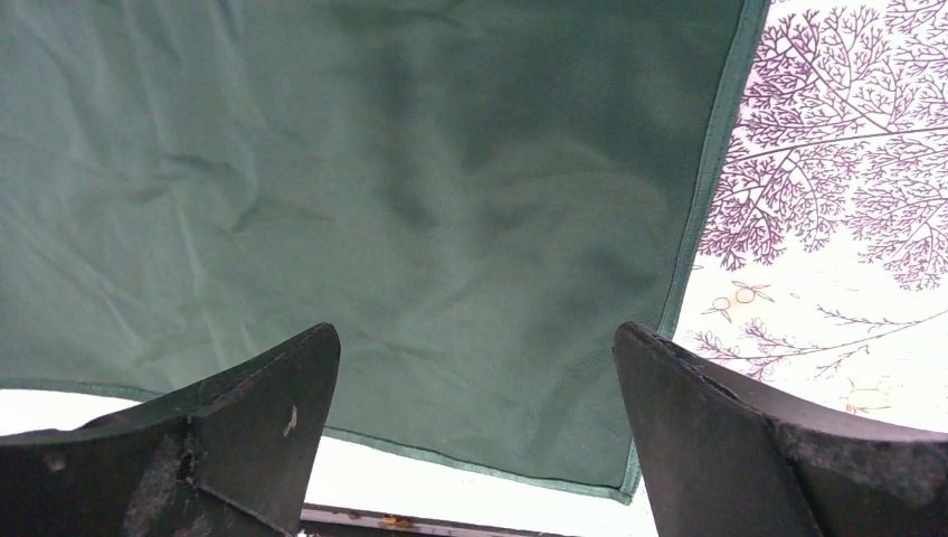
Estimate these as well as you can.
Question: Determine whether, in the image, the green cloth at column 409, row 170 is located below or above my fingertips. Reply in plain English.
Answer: In the image, the green cloth at column 409, row 170 is above the fingertips.

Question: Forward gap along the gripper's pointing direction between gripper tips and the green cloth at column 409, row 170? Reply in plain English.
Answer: 78 millimetres from the fingertips.

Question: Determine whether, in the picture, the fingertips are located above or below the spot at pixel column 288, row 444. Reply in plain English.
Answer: In the picture, the fingertips are above the spot at pixel column 288, row 444.

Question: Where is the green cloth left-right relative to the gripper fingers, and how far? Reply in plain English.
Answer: Around 28 millimetres left.

